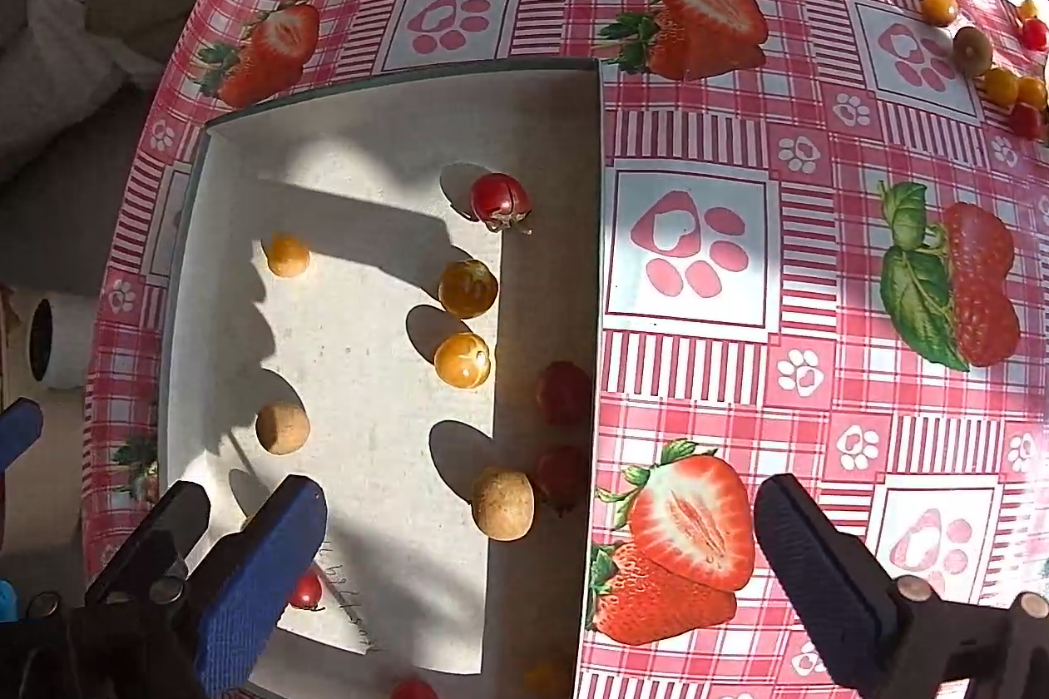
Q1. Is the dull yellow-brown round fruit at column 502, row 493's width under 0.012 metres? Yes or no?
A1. no

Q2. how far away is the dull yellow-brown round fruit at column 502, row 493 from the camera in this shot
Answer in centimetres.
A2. Roughly 17.5 centimetres from the viewpoint.

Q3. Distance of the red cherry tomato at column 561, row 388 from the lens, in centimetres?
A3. Approximately 18.4 centimetres.

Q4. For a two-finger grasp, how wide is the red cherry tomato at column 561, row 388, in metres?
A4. Close to 0.021 metres.

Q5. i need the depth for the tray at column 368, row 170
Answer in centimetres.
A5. About 22.8 centimetres.

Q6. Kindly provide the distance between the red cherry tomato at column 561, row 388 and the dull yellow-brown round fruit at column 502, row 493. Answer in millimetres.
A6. About 43 millimetres, straight-line.

